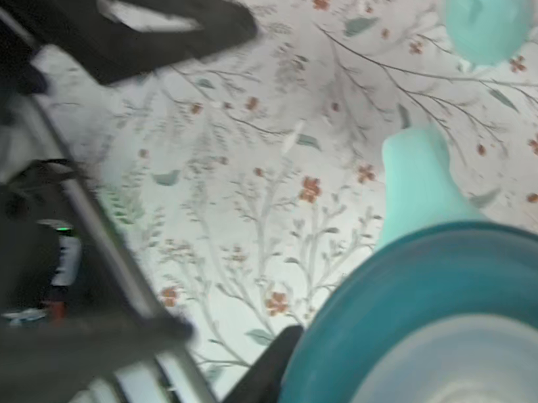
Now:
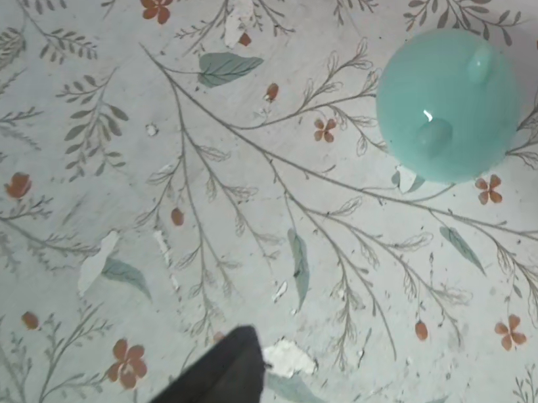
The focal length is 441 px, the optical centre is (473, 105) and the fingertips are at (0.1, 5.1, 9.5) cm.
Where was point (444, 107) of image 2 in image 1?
out of view
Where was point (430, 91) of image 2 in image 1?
out of view
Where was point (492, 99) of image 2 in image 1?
out of view
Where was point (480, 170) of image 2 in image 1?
[510, 52]
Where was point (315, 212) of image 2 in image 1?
[412, 92]
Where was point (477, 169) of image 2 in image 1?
[508, 52]
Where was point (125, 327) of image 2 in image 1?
[308, 169]
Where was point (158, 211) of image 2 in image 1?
[325, 105]
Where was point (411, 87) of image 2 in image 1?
out of view
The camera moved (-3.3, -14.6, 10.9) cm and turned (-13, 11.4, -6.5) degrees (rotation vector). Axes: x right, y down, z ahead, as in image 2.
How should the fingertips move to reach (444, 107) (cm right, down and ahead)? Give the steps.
Match in image 1: out of view, so can't triangulate
Depth by eye ≈ 17.4 cm
Right of the camera = (x − centre x) × depth / focal length = (444 − 473) × 17.4 / 441 = -1.1 cm
Down from the camera = (y − centre y) × depth / focal length = (107 − 105) × 17.4 / 441 = 0.1 cm
Offset = (right, down, depth) − fingertips = (-1.1, 0.1, 17.4) − (0.1, 5.1, 9.5) = (-1.2, -5.0, 7.9) cm
If I closed now, would that point be between the fingertips? no
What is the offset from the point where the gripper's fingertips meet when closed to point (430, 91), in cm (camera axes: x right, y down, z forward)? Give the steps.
Match in image 1: out of view, so can't triangulate
Depth by eye ≈ 17.5 cm
Right of the camera = (x − centre x) × depth / focal length = (430 − 473) × 17.5 / 441 = -1.7 cm
Down from the camera = (y − centre y) × depth / focal length = (91 − 105) × 17.5 / 441 = -0.6 cm
Offset = (right, down, depth) − fingertips = (-1.7, -0.6, 17.5) − (0.1, 5.1, 9.5) = (-1.8, -5.7, 8.0) cm
If I closed now, would that point be between the fingertips? no
